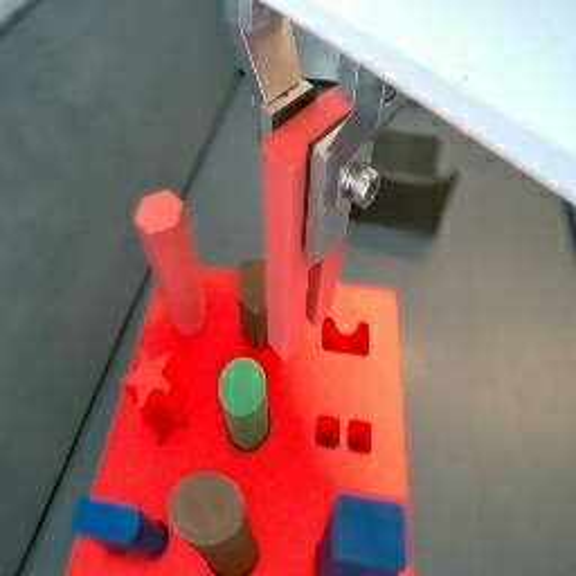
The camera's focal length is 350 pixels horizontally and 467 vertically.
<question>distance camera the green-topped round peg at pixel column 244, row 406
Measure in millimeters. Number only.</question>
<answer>235</answer>
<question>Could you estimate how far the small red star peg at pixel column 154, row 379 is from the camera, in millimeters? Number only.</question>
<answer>243</answer>
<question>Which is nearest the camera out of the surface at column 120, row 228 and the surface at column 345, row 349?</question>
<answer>surface at column 345, row 349</answer>
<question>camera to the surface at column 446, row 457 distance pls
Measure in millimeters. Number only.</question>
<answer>316</answer>
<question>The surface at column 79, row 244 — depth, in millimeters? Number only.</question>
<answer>355</answer>
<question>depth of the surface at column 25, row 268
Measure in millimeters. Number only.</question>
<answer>315</answer>
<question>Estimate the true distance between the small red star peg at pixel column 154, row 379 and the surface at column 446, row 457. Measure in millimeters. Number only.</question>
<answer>258</answer>
